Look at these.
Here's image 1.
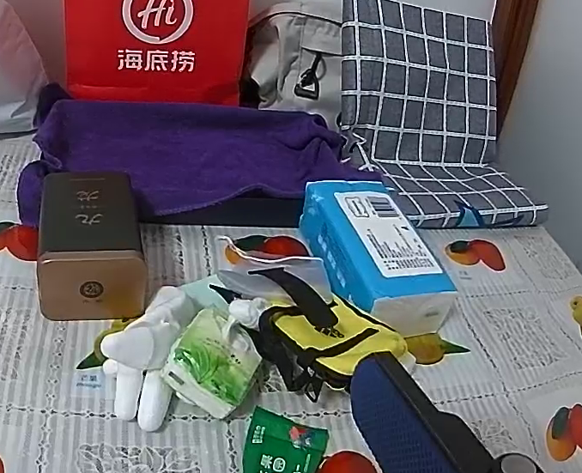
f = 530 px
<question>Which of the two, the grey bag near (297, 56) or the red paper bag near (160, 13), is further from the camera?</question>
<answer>grey bag</answer>
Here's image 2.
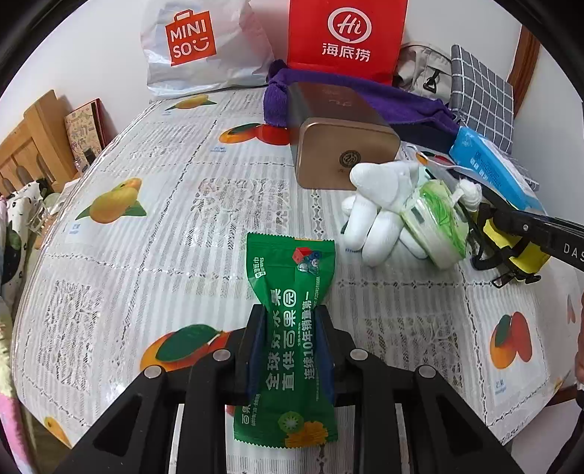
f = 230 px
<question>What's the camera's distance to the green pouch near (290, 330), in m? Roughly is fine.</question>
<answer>0.11</answer>
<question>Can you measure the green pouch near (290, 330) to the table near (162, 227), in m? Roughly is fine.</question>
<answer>0.12</answer>
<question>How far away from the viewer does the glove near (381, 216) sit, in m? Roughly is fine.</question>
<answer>0.14</answer>
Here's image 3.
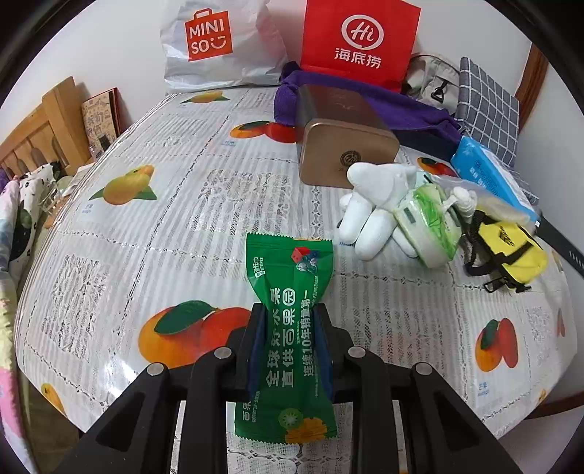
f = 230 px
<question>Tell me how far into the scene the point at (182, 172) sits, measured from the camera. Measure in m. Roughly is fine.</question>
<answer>0.19</answer>
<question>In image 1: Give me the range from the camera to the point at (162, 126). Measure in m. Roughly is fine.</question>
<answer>0.64</answer>
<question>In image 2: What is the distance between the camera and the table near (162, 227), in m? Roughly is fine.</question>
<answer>0.16</answer>
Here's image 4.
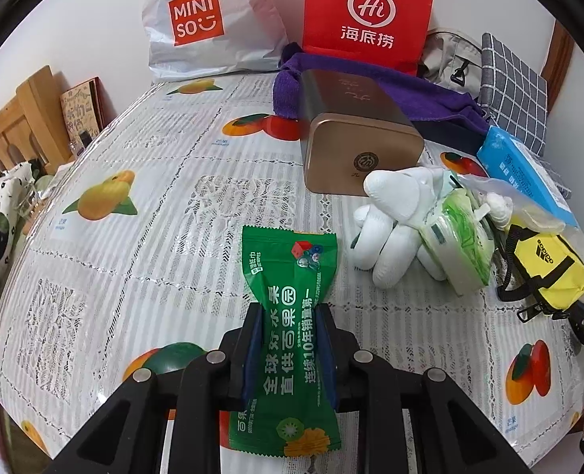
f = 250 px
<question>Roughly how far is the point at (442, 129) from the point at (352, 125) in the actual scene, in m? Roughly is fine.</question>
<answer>0.19</answer>
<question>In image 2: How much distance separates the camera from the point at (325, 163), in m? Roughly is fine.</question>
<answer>0.17</answer>
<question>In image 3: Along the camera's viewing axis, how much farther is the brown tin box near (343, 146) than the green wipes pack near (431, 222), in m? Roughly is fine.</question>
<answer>0.03</answer>
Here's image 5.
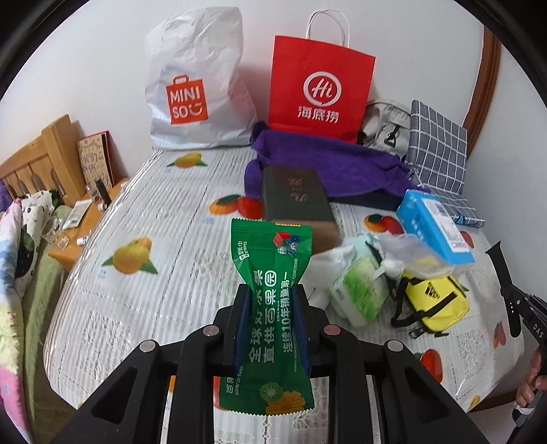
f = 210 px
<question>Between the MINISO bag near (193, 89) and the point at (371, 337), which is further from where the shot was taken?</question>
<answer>MINISO bag near (193, 89)</answer>
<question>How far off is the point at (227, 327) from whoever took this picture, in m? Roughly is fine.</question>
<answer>0.08</answer>
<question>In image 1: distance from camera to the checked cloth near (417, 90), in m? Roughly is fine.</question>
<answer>0.67</answer>
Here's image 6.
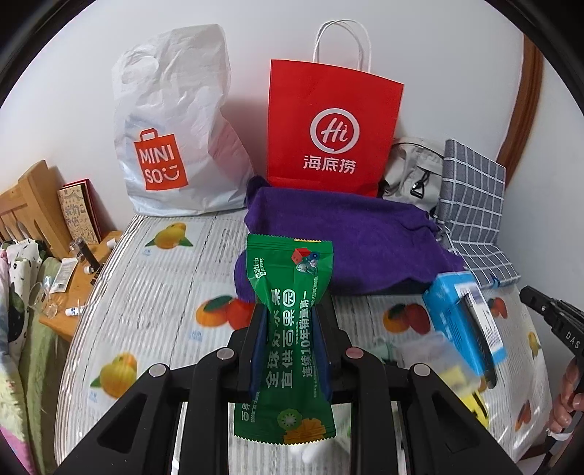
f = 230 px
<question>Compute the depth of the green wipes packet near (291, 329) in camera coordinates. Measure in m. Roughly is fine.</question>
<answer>0.11</answer>
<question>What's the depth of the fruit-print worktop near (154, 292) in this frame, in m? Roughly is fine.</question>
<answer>0.27</answer>
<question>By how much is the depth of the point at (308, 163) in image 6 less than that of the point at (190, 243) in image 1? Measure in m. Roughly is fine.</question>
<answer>0.11</answer>
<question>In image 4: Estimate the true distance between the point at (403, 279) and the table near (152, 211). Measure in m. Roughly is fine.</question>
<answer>0.18</answer>
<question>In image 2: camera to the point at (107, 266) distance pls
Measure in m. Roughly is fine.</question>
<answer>0.13</answer>
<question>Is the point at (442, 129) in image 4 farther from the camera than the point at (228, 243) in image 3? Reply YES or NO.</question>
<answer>YES</answer>
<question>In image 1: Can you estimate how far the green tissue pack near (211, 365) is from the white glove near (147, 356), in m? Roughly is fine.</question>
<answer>0.04</answer>
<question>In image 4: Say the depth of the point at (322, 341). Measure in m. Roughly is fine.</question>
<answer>0.09</answer>
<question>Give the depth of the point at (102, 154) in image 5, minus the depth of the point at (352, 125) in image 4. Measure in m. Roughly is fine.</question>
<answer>0.38</answer>
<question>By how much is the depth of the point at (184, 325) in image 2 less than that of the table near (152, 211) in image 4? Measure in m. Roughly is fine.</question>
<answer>0.05</answer>
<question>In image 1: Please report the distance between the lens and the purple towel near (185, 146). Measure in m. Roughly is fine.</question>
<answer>0.63</answer>
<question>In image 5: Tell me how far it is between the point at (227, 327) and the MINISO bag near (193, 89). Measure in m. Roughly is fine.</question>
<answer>0.40</answer>
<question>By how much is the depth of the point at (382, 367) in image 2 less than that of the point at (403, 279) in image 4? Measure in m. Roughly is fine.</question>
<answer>0.08</answer>
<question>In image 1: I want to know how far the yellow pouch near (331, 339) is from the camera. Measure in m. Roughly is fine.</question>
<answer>0.37</answer>
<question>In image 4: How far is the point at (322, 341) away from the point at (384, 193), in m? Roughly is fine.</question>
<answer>0.08</answer>
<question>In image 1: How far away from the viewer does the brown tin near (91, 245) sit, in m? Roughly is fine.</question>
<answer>0.37</answer>
